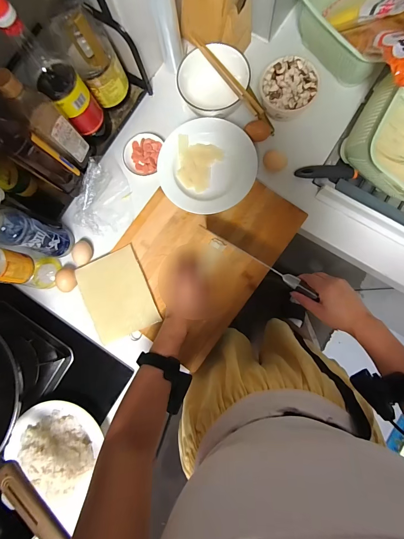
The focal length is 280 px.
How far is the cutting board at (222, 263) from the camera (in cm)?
59.7
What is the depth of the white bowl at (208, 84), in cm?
59.4
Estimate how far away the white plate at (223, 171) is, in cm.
59.3
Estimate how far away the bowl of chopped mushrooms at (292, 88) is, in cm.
58.6
